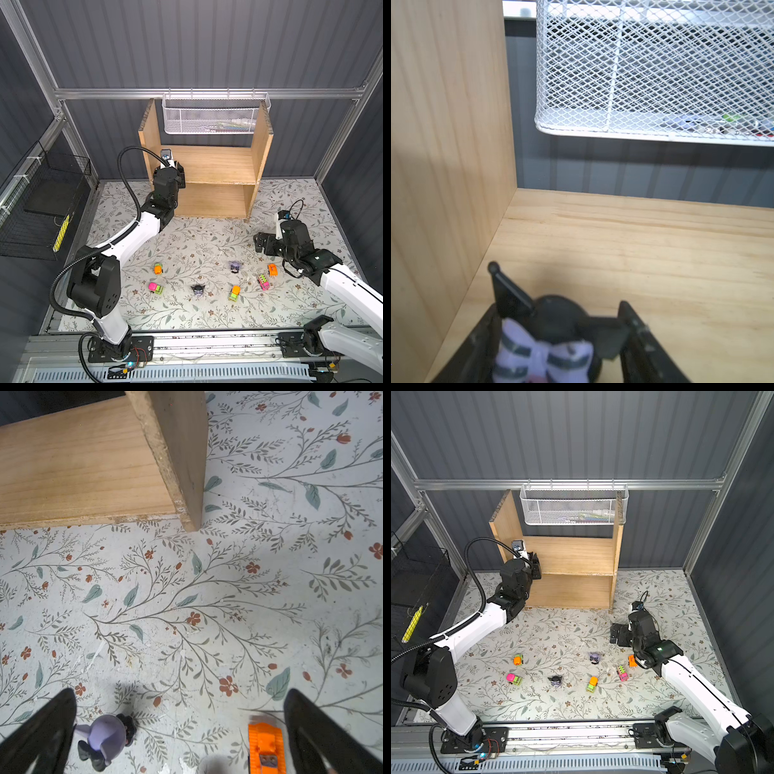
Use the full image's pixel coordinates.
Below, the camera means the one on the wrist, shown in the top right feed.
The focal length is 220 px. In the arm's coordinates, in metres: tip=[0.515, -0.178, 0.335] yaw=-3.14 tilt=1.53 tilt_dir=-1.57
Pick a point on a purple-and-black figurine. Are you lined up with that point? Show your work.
Purple-and-black figurine: at (543, 351)
Where the gripper would land, going straight down: (557, 315)
Offset right in the picture ≈ -0.004 m
Offset up in the picture ≈ -0.022 m
Picture right, in the arm's axes = (cos(yaw), sin(yaw)) = (cos(-3.14), sin(-3.14)) = (-1.000, -0.002)
Picture up, in the arm's axes = (-sin(yaw), cos(yaw)) = (0.002, -1.000)
Move = offset right · picture right + offset up · picture up = -0.004 · (-1.000, -0.002) + (-0.022) · (0.002, -1.000) = (0.004, 0.022) m
Goal = tip + move = (0.515, -0.178) + (0.004, 0.022) = (0.519, -0.156) m
Length of the move = √(0.004² + 0.022²) = 0.022 m
Lined up (within 0.02 m)? 0.022 ≥ 0.02, so no
